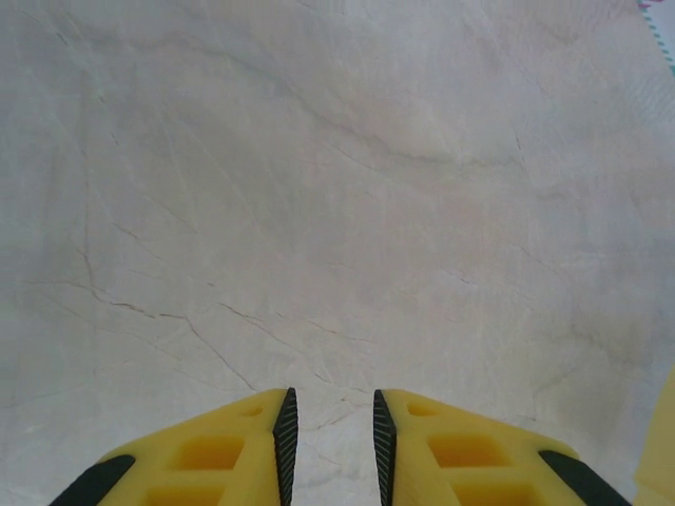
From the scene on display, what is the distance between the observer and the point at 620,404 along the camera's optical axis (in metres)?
0.370

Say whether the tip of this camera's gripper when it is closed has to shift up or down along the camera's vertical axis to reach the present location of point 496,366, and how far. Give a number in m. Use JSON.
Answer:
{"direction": "down", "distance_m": 0.041}

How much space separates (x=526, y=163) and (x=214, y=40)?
0.234m

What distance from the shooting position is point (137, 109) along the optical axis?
6.53 inches

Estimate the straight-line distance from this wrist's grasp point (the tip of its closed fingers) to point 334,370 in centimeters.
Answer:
12.1

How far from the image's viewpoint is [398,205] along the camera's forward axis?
23.7 centimetres

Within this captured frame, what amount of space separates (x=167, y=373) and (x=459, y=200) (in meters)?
0.196

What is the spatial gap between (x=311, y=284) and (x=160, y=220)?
0.249 feet

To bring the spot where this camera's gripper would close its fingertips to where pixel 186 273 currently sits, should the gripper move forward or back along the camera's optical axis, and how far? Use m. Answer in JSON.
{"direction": "forward", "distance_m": 0.081}

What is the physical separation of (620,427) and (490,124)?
300 mm

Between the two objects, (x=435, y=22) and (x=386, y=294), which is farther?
(x=435, y=22)

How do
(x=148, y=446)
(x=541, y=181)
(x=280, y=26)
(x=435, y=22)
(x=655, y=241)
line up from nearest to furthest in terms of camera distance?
(x=148, y=446)
(x=280, y=26)
(x=435, y=22)
(x=541, y=181)
(x=655, y=241)

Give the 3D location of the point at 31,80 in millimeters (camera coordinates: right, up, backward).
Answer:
(-108, 62, -147)

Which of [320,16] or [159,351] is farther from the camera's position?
[320,16]

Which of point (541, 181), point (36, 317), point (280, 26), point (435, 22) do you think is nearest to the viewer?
point (36, 317)

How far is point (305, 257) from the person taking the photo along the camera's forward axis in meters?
0.204

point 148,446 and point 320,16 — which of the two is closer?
point 148,446

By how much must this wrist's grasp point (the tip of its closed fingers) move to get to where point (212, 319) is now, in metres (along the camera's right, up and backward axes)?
(-0.052, 0.007, -0.086)

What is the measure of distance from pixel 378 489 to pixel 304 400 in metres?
0.072

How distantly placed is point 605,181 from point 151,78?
0.378 meters

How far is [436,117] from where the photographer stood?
256 mm

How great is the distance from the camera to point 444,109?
26.1 centimetres

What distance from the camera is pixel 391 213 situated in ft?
0.770

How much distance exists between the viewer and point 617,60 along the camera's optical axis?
0.390 metres

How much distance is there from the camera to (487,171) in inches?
11.07

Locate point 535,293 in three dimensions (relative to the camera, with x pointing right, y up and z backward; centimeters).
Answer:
(15.1, -2.9, -30.6)

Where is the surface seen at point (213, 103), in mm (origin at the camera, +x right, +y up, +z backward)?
(-52, 67, -182)
